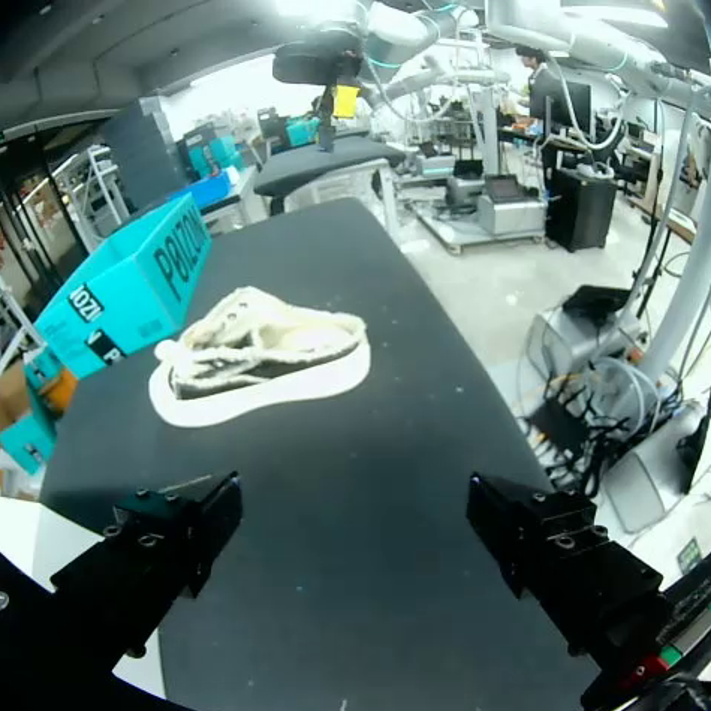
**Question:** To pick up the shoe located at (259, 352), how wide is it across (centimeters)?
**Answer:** Something like 12.6 cm.

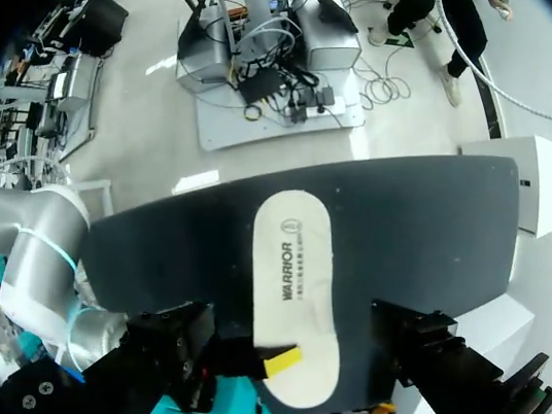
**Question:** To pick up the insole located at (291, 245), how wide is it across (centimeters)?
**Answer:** Something like 6.8 cm.

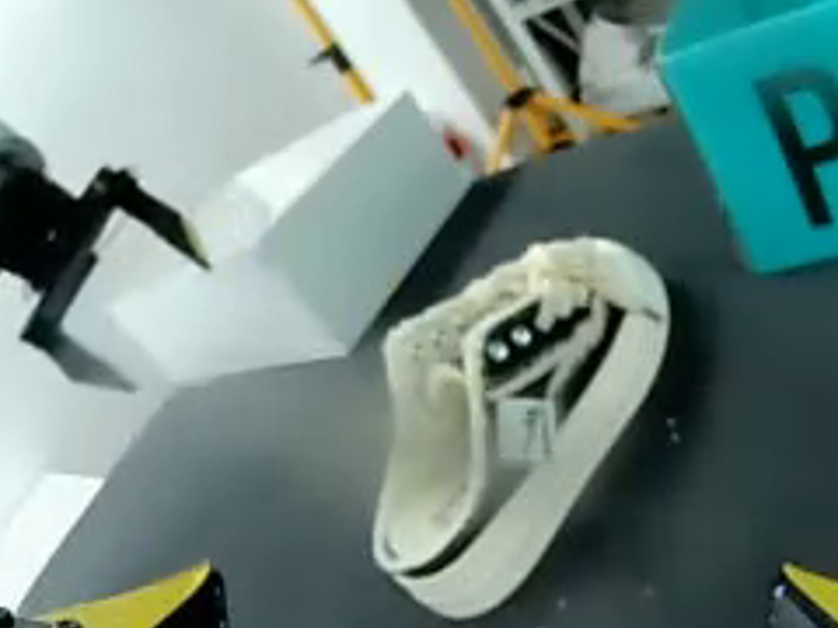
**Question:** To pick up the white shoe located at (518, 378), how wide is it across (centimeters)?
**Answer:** Something like 13.5 cm.

